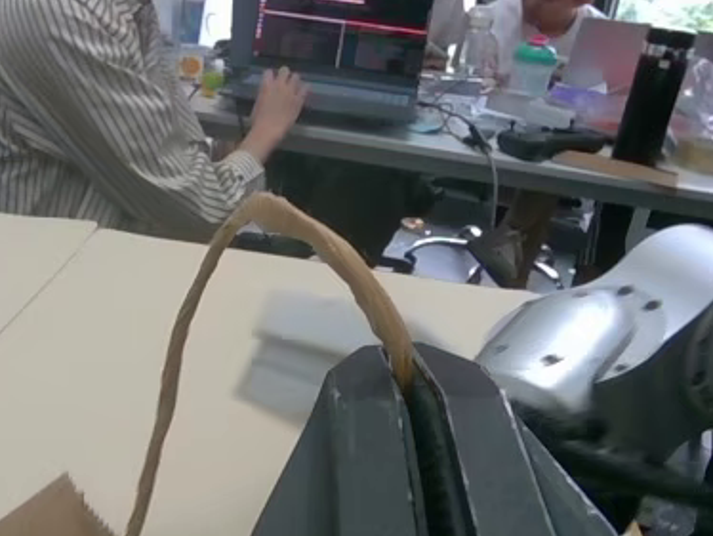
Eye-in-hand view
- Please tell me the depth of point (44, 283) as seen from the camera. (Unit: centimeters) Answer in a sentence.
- From where the picture was taken, point (44, 283) is about 62.5 centimeters away.
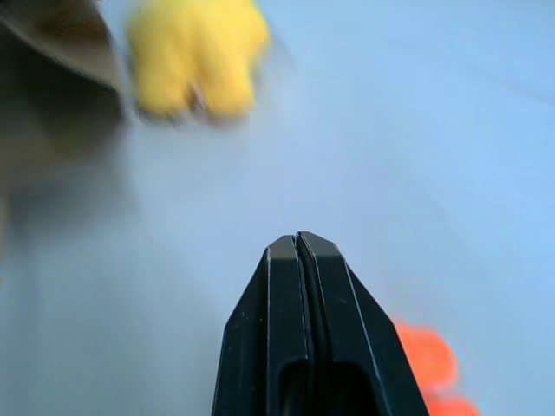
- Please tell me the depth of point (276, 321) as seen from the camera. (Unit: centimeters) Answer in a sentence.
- From where the picture was taken, point (276, 321) is about 6.1 centimeters away.
